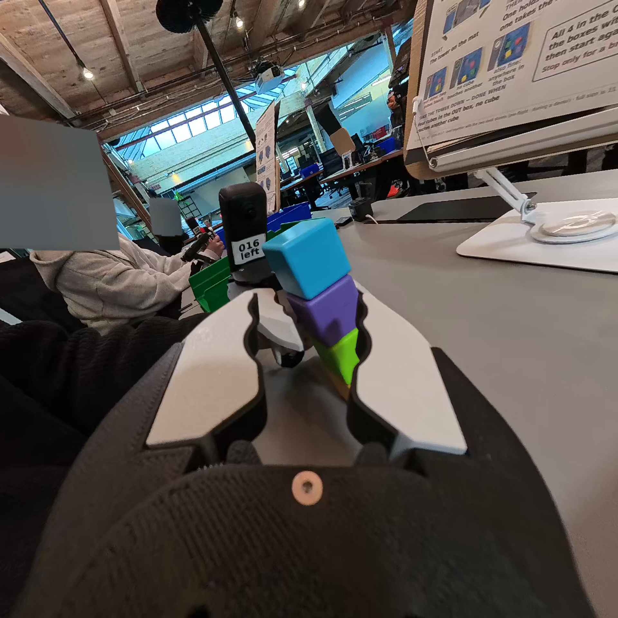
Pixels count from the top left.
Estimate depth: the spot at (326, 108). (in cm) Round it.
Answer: 245
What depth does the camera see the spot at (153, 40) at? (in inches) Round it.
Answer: 157
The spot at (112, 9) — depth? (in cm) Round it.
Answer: 290
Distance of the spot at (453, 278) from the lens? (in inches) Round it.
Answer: 14
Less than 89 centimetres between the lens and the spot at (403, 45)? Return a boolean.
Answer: false
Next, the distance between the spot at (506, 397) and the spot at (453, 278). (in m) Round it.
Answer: 0.19
